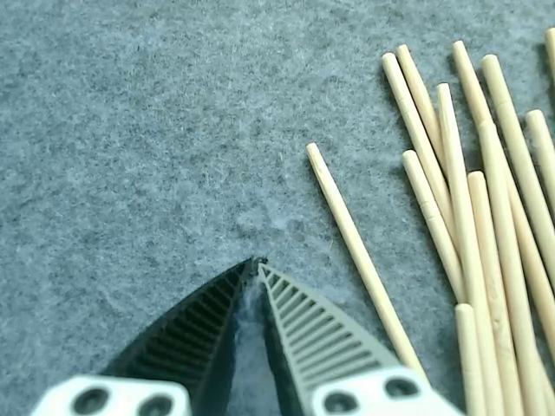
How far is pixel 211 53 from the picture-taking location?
0.537 ft

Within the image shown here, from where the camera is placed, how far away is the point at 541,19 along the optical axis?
0.508ft

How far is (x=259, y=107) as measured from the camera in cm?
15.7

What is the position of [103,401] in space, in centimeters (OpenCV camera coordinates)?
(-3.2, 3.6, 7.3)

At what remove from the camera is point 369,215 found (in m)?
0.14

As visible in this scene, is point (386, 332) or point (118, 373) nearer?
point (118, 373)

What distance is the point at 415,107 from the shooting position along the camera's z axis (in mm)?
152

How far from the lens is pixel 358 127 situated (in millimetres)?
152

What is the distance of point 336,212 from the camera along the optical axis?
14.2 cm

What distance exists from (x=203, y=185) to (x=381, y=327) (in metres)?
0.08

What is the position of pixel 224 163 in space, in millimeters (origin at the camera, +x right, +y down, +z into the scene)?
(-21, -18, 154)

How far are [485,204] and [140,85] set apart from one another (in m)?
0.14

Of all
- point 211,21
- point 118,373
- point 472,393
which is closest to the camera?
point 118,373

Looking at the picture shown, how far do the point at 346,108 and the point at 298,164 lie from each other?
29mm

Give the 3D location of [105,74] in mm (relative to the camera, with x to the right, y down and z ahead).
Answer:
(-72, -56, 165)

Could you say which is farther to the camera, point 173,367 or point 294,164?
point 294,164

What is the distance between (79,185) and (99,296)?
0.147 feet

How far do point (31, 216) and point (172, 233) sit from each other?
2.26 inches

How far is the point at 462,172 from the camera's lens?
5.40 inches

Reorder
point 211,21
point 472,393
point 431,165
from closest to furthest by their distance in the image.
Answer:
point 472,393
point 431,165
point 211,21

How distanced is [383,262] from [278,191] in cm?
4.6

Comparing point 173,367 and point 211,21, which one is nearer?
point 173,367

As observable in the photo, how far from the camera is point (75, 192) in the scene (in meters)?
0.16
